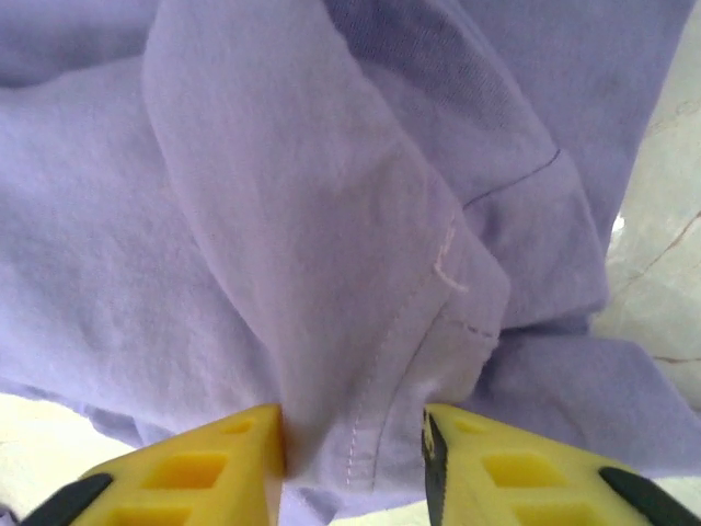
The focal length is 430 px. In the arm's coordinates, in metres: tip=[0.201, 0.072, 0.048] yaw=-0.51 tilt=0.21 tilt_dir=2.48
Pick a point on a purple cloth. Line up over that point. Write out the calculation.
Purple cloth: at (329, 219)
Going straight down, the gripper lands at: (352, 426)
Gap right in the picture ≈ -0.004 m
Gap up in the picture ≈ 0.047 m
Picture right, in the arm's axes = (cos(yaw), sin(yaw)) = (cos(-0.51), sin(-0.51)) = (0.873, -0.488)
Picture up, in the arm's axes = (-sin(yaw), cos(yaw)) = (0.488, 0.873)
Move = gap right · picture right + gap up · picture up = -0.004 · (0.873, -0.488) + 0.047 · (0.488, 0.873) = (0.019, 0.043) m
New position = tip + move = (0.201, 0.072) + (0.019, 0.043) = (0.220, 0.115) m
Length of the move = √(0.019² + 0.043²) = 0.047 m
Lined up to begin with (within 0.02 m)? 0.047 ≥ 0.02, so no
